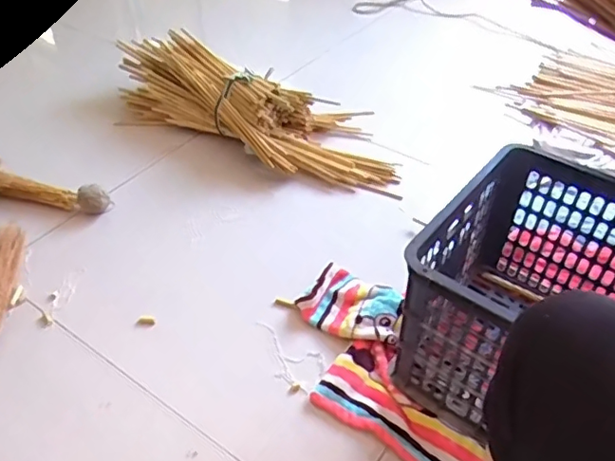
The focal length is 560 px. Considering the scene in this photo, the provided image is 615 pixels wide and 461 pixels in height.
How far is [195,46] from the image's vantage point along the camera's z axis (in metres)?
1.35

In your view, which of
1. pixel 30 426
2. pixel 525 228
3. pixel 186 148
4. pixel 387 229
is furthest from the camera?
pixel 186 148

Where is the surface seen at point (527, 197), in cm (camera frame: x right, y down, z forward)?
(35.0, -5.2, 89.6)

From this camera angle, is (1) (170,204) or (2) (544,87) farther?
(2) (544,87)

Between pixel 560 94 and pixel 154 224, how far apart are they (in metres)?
1.01

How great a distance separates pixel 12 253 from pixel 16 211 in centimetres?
11.0

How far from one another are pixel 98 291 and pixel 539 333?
834mm

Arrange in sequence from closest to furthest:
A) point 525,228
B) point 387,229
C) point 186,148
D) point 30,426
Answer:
point 30,426 < point 525,228 < point 387,229 < point 186,148

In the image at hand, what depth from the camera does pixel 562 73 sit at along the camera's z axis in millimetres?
1425

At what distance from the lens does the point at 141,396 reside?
2.864 ft

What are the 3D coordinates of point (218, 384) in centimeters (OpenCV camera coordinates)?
(-14.1, 24.5, 89.2)

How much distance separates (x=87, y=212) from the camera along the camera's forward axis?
3.813 feet

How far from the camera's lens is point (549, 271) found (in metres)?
0.96

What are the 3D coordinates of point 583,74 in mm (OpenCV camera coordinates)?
(690, -391, 1409)

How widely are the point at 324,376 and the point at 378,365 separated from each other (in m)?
0.09

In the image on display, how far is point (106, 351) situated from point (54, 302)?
0.522 ft

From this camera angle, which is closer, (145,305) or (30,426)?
(30,426)

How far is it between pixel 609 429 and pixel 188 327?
0.71 meters

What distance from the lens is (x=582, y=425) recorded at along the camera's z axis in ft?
1.32

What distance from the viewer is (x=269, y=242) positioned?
3.755 feet

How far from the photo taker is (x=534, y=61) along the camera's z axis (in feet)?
4.83

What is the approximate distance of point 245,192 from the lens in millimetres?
1216

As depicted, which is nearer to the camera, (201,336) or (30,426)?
(30,426)
